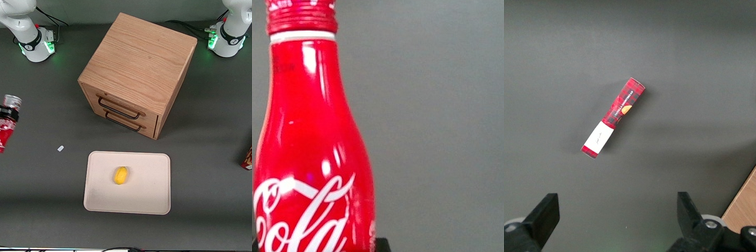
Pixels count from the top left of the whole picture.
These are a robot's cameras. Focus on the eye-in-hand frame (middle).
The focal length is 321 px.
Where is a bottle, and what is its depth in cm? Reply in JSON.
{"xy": [313, 168], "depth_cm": 11.1}
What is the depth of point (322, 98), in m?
0.12
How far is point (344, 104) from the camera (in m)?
0.12
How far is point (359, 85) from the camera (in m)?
0.48
